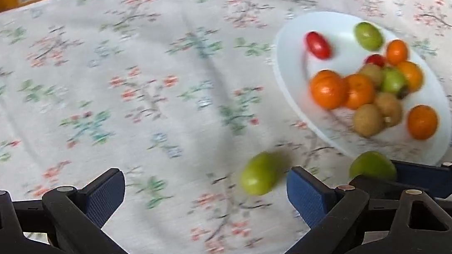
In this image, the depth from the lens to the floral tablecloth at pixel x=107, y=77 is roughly 254 mm.
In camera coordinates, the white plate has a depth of 268 mm.
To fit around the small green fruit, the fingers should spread 23 mm.
